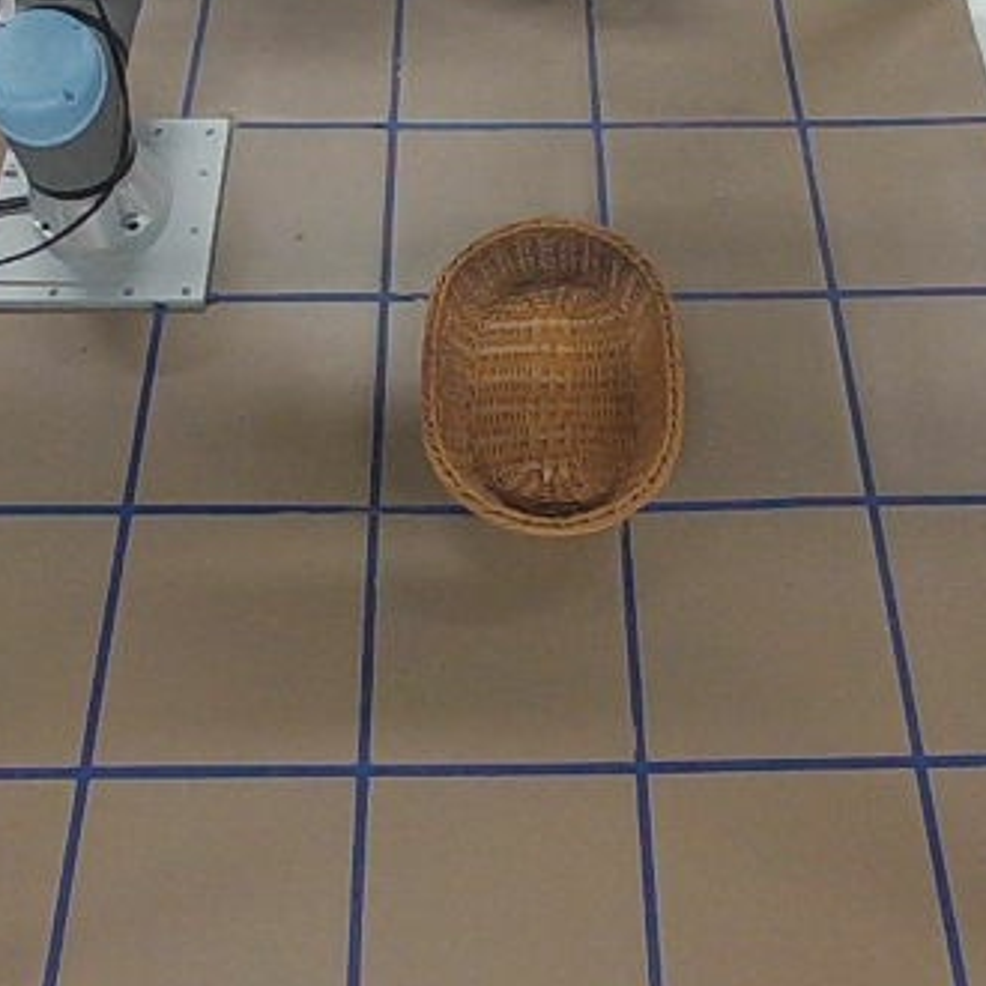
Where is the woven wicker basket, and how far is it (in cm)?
(554, 386), 110.6 cm
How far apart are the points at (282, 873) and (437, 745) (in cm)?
16.1
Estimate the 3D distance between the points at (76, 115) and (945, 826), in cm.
99.0
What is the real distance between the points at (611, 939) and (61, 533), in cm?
61.2
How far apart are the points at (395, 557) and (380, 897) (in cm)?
28.8
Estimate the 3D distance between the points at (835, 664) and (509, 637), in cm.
29.2
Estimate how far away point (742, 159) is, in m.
1.27
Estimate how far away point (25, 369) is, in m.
1.14
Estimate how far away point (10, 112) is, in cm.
101.8
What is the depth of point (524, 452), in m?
1.07
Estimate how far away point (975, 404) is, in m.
1.11
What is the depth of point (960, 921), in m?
0.88
